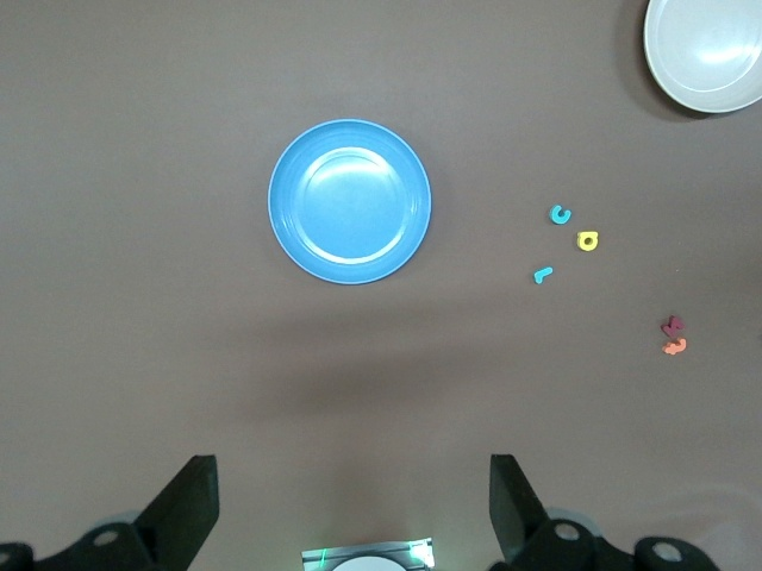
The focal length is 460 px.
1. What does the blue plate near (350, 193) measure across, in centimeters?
About 19.6 cm.
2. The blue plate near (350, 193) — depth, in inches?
About 22.7 in.
